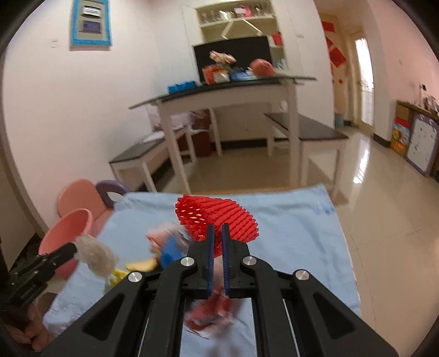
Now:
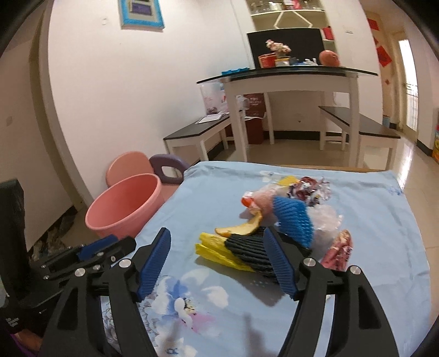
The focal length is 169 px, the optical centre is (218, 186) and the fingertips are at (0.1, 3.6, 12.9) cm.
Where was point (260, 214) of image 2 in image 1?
[159, 251]
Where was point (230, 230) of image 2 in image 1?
[134, 267]
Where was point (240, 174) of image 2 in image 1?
[156, 206]
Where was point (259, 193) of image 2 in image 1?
[157, 231]
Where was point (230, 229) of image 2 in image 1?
[135, 266]
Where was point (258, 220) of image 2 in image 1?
[155, 258]
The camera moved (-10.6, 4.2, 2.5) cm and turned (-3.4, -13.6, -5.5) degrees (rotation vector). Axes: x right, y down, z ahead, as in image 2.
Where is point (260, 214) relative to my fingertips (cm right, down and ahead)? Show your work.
Same point in image 1: (159, 251)
Lens distortion: too large to triangulate
Depth by eye ~ 24.4 cm
Right of the camera ~ 6.3 cm
Down from the camera ~ 4.1 cm
Offset = (right, down, depth) - fingertips = (6.3, 4.1, 24.4) - (0.1, 3.6, 12.9) = (6.2, 0.5, 11.5) cm
If I closed now, would that point be between the fingertips? no
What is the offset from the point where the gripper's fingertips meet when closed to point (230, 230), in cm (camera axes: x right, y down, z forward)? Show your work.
Same point in image 1: (134, 267)
Lens distortion: too large to triangulate
Depth by eye ~ 23.9 cm
Right of the camera ~ 1.7 cm
Down from the camera ~ 6.4 cm
Offset = (right, down, depth) - fingertips = (1.7, 6.4, 23.9) - (0.1, 3.6, 12.9) = (1.6, 2.8, 11.0) cm
If I closed now, would that point be between the fingertips? no
